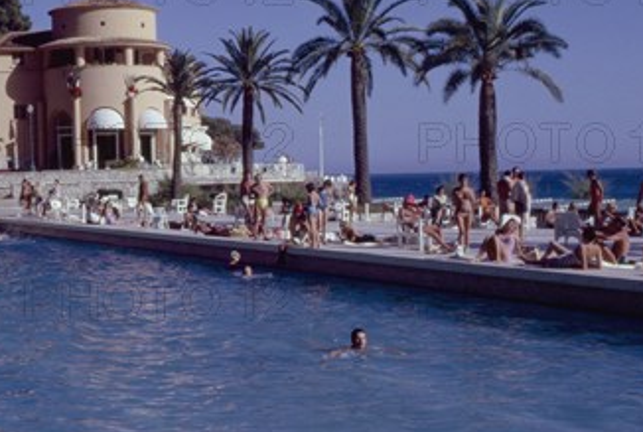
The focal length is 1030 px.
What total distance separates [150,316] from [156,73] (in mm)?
40635

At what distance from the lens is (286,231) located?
23.1 m

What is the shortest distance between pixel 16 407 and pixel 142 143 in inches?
1819

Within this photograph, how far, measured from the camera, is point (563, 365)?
11739 mm

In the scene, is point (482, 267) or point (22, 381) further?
point (482, 267)

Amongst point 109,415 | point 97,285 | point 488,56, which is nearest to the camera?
point 109,415

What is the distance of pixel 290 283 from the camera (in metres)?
19.0

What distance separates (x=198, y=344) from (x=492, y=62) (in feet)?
54.2

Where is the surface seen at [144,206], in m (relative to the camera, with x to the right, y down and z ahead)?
(-5.03, -0.28, 29.05)

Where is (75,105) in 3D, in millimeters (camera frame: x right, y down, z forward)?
(-12968, -5848, 53472)

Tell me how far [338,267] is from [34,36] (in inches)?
1734

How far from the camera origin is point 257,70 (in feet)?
125

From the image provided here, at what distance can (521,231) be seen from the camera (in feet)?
62.7

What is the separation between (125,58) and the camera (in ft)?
178

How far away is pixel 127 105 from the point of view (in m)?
53.7

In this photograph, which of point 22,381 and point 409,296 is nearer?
point 22,381

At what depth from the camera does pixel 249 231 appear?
2342 centimetres

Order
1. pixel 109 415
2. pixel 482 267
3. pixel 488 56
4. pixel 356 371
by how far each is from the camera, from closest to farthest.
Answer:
pixel 109 415, pixel 356 371, pixel 482 267, pixel 488 56

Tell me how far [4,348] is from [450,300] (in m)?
6.72

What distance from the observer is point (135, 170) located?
1861 inches

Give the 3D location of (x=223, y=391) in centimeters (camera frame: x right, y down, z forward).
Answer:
(-102, 184, 1076)

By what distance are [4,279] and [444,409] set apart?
12.7 meters

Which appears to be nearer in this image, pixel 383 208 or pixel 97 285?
pixel 97 285
